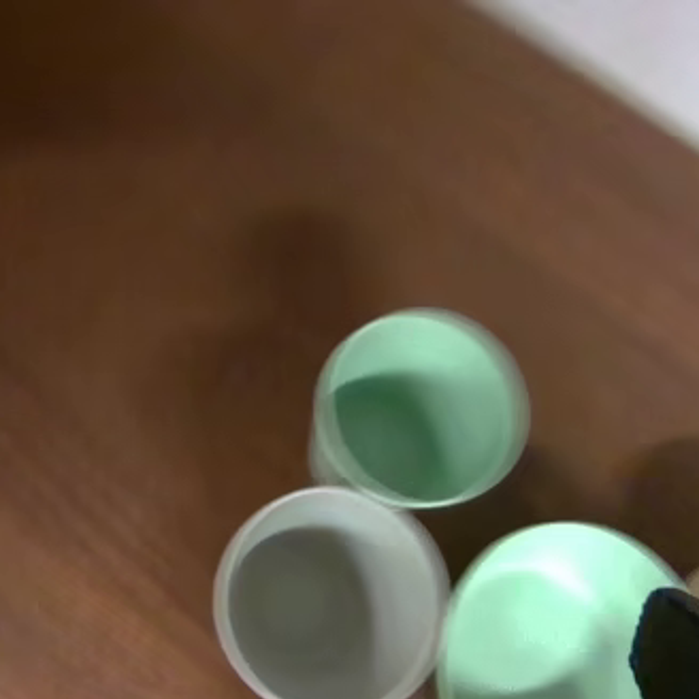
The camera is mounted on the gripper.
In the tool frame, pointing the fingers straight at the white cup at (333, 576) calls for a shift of 1 cm to the right and 15 cm down.
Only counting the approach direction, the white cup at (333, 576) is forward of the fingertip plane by 18 cm.
